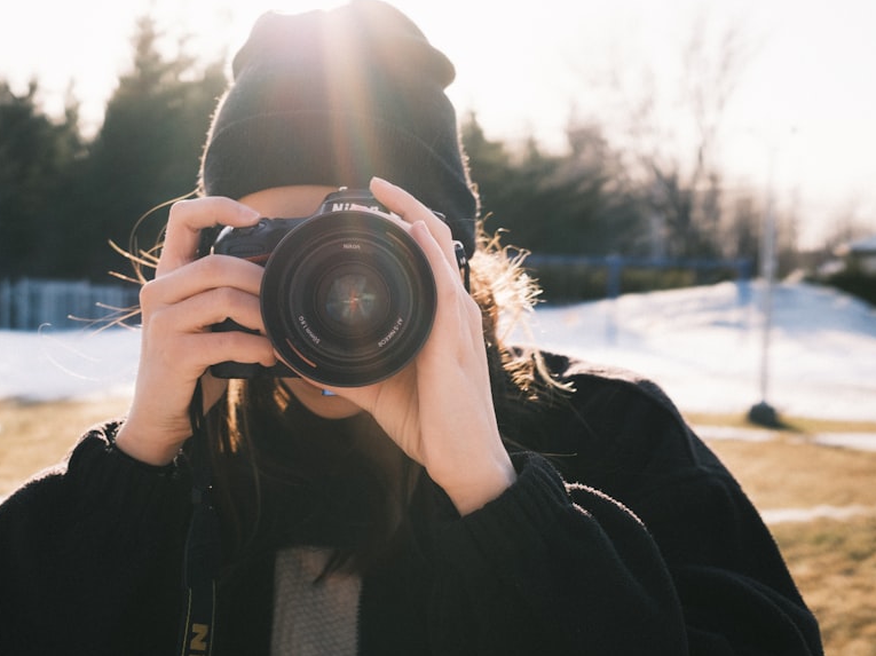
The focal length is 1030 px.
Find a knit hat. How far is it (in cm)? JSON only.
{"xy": [340, 112], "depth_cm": 84.2}
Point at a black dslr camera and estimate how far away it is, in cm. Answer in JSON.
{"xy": [337, 292], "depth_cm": 74.1}
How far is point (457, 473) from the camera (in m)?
0.679
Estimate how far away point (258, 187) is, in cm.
83.9
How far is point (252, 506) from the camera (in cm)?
76.6
